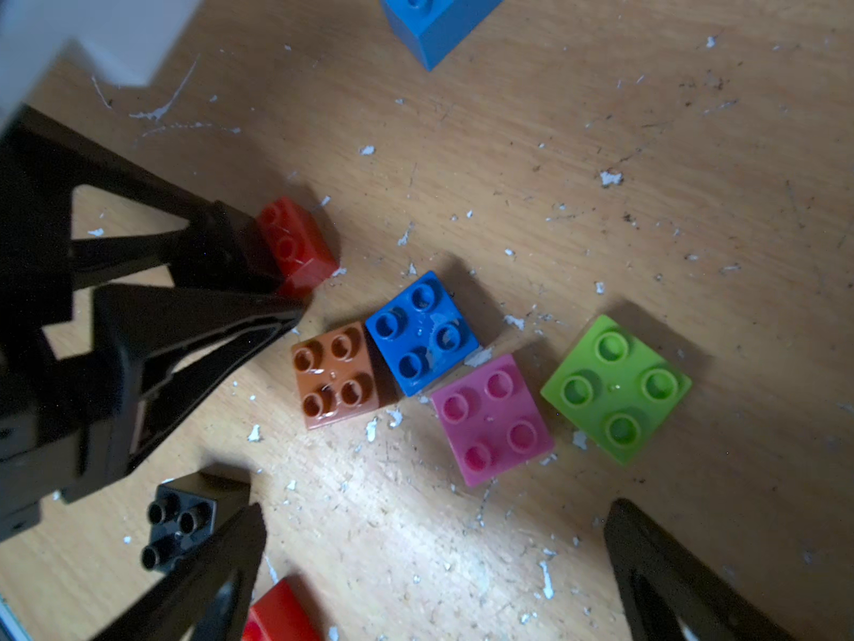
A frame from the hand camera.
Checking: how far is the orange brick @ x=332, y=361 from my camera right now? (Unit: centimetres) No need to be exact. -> The orange brick @ x=332, y=361 sits about 14 centimetres away.
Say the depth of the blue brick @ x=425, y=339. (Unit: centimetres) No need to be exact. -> 13 centimetres, roughly.
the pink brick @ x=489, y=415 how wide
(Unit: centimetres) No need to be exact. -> About 3 centimetres, judging by the image.
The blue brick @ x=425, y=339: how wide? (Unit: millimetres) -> It measures about 31 millimetres.
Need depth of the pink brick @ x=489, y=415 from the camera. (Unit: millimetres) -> Around 119 millimetres.
